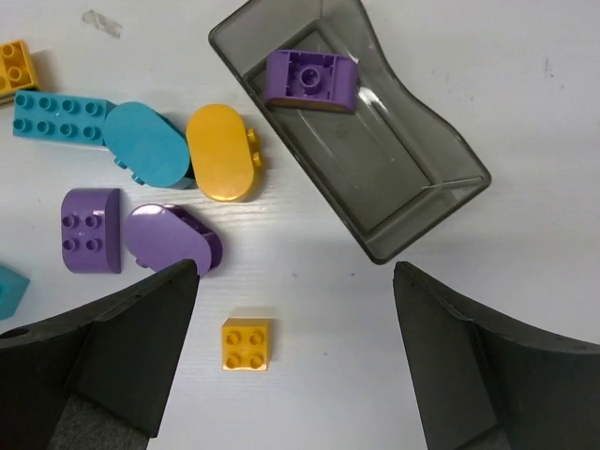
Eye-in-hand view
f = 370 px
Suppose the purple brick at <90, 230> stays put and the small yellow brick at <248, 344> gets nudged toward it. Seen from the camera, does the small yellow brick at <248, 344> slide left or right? left
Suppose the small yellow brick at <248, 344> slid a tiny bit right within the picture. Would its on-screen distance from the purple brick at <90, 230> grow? yes
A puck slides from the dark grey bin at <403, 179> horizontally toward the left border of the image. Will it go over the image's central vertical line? yes
